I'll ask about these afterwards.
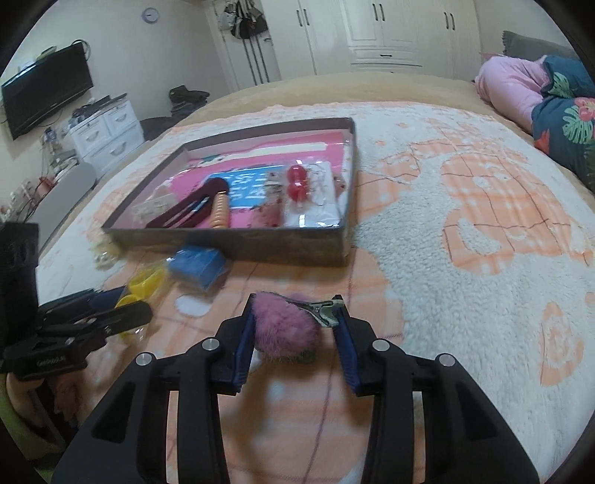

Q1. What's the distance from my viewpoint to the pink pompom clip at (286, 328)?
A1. roughly 3.7 inches

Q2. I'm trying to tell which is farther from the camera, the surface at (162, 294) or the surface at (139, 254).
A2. the surface at (139, 254)

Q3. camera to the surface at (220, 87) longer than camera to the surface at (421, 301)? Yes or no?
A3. yes

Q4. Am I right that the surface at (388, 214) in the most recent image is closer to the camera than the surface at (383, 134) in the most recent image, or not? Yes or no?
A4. yes

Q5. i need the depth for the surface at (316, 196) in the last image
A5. roughly 6.6 inches

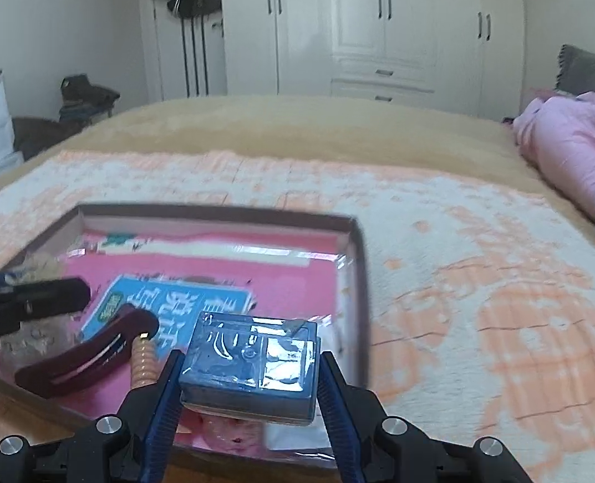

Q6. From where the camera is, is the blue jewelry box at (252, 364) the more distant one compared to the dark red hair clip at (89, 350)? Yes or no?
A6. no

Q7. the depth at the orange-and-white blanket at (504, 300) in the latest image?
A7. roughly 10.4 inches

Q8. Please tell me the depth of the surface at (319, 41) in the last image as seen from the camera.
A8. roughly 87.6 inches

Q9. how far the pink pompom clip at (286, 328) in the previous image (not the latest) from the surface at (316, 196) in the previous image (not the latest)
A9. roughly 4.2 inches

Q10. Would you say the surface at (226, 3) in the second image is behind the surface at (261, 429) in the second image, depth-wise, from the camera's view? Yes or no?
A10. yes

